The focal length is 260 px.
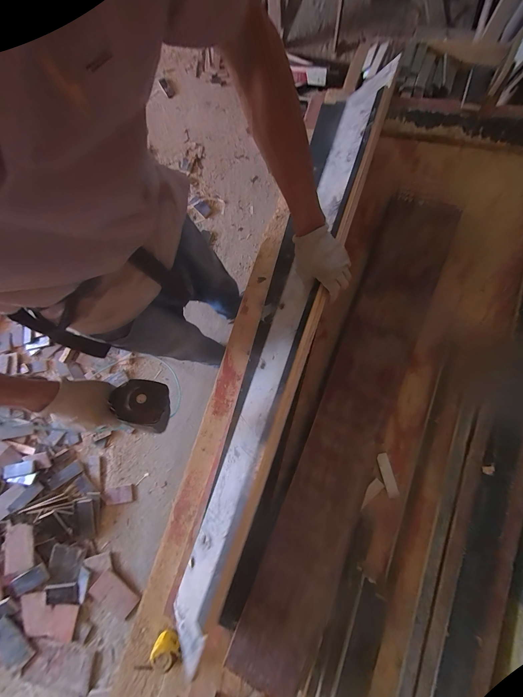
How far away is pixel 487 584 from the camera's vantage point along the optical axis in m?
0.568

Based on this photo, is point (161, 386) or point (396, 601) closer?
point (161, 386)

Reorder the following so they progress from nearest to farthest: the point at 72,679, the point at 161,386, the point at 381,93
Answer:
the point at 161,386 → the point at 381,93 → the point at 72,679

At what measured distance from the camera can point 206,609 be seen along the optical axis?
0.503 m

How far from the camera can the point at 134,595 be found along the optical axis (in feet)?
4.145

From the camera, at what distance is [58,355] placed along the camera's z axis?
4.930ft

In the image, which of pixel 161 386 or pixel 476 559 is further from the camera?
pixel 476 559

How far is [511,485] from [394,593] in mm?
359

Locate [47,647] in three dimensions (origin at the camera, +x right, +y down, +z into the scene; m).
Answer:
(-1.056, 1.472, 1.294)

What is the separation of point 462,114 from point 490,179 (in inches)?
8.17

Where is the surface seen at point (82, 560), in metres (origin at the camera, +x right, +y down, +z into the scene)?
(-0.900, 1.070, 1.324)

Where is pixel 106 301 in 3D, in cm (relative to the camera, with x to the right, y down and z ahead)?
(-23.7, -7.1, 40.2)

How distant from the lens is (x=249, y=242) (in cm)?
148.9

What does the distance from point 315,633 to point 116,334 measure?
29.78 inches

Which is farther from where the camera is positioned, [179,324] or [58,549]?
[58,549]

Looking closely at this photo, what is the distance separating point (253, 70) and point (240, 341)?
530mm

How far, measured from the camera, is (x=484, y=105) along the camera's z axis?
723 mm

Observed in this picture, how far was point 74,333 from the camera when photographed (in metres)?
0.457

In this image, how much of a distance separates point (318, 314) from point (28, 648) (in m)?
2.138

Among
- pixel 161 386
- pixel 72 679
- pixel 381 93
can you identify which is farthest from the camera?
pixel 72 679

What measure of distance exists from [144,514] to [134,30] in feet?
5.419

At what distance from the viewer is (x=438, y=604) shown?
0.569 meters

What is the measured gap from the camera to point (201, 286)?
69.6 cm
